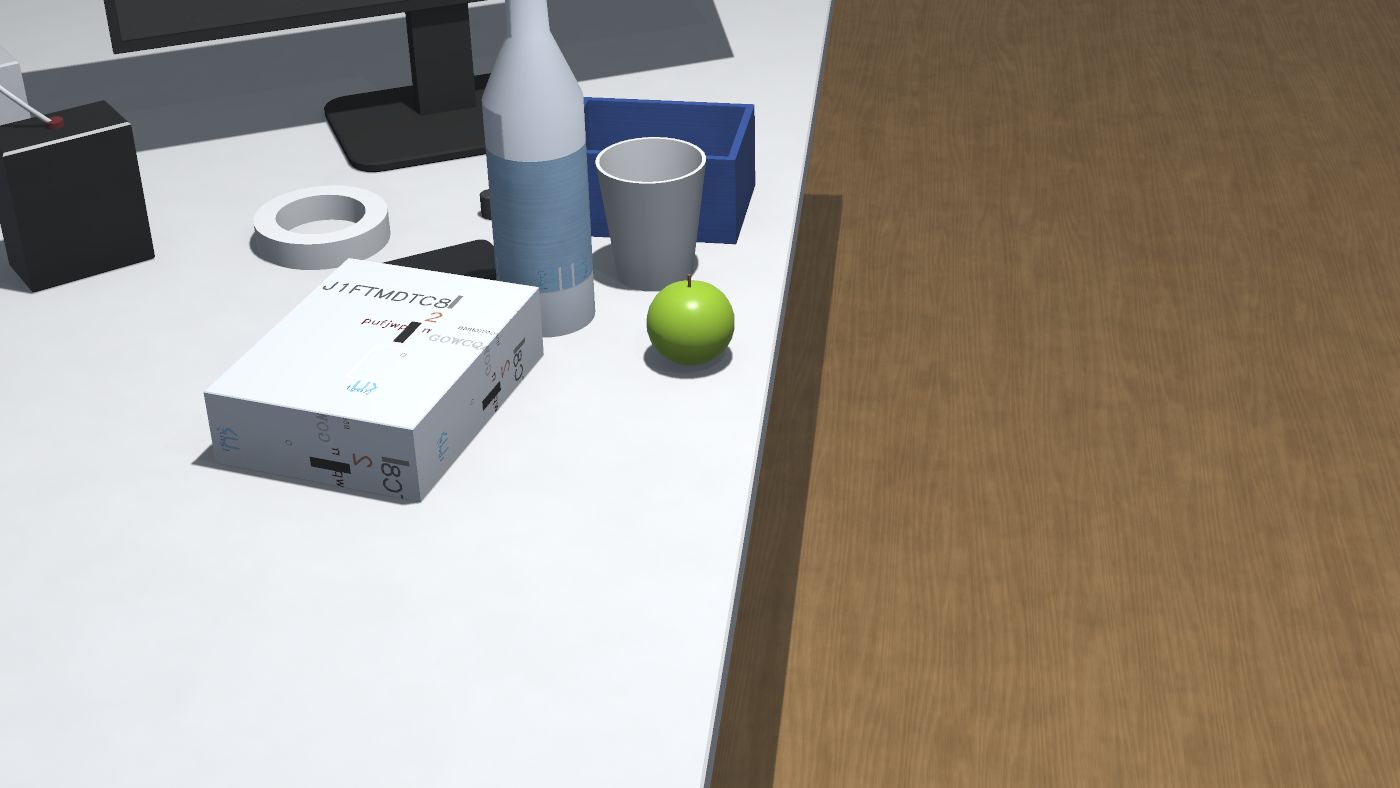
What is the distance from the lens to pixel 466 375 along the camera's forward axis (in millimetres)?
1430

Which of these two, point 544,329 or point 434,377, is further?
point 544,329

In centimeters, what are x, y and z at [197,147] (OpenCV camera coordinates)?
(-47.3, -23.2, 191.1)

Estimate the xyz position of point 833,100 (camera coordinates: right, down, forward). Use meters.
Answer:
(0.278, -0.610, 4.221)

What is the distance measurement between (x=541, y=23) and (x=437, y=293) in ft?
0.708

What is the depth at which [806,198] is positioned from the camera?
382.5 centimetres

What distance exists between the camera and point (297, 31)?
2.164 meters

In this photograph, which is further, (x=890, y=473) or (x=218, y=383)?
(x=890, y=473)

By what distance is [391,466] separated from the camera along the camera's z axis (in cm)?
138.4

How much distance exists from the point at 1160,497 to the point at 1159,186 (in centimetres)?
105.9

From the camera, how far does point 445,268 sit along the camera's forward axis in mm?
1671

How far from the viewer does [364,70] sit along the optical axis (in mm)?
2065

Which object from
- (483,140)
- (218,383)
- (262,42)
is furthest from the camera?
(262,42)

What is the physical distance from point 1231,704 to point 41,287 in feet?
5.156

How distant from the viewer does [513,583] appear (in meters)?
1.310

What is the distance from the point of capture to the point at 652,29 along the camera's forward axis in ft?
7.039

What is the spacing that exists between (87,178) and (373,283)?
0.288 m

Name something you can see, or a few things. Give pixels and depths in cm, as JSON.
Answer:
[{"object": "box", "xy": [377, 378], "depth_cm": 141.9}]
